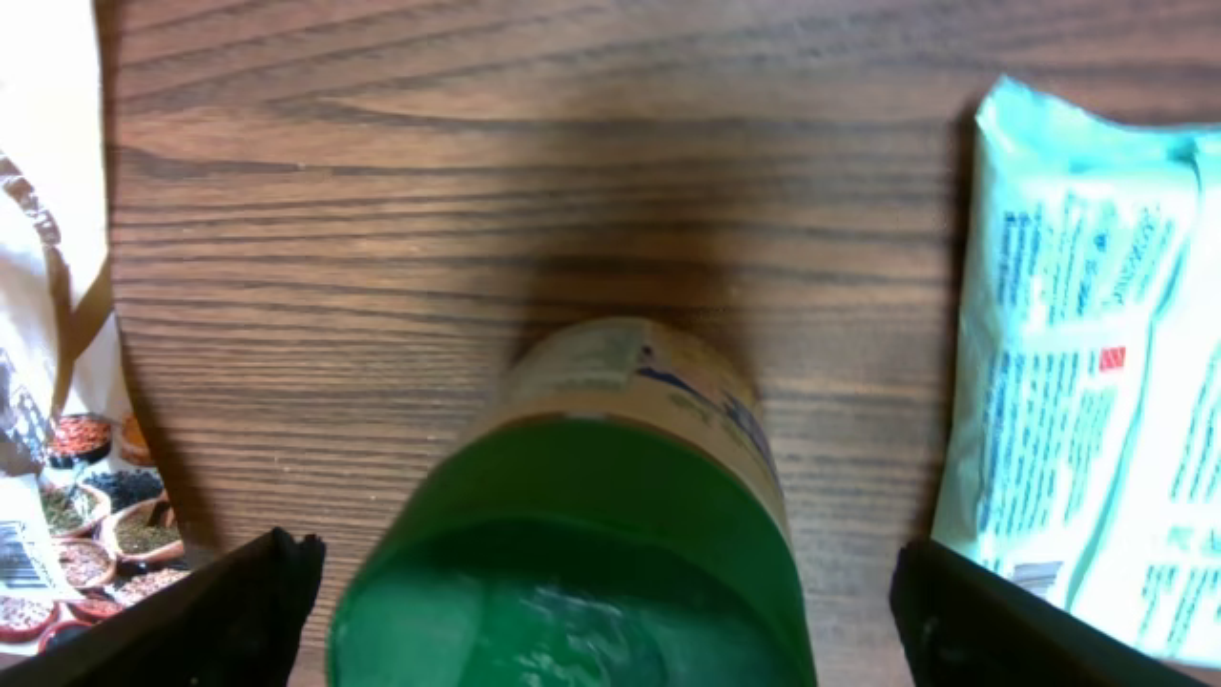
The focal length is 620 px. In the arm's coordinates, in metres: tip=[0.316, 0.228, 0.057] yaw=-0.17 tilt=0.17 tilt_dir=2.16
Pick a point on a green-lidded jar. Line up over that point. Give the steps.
Green-lidded jar: at (579, 563)
Where the gripper would land: (636, 404)
Offset right in the picture ≈ 0.000 m
Offset up in the picture ≈ 0.017 m (measured in the arm's xy plane; from this camera angle, the point appears below the landing spot)
Picture right, in the arm's axes = (cos(yaw), sin(yaw)) = (cos(-0.17), sin(-0.17)) = (0.986, -0.169)
Picture up, in the arm's axes = (-sin(yaw), cos(yaw)) = (0.169, 0.986)
Move = offset right × picture right + offset up × picture up = 0.000 × (0.986, -0.169) + 0.017 × (0.169, 0.986) = (0.003, 0.017) m
Goal = tip + move = (0.316, 0.228) + (0.003, 0.017) = (0.319, 0.245) m
Distance to move = √(0.003² + 0.017²) = 0.017 m
Lined up already (within 0.02 m)? 0.017 < 0.02, so yes
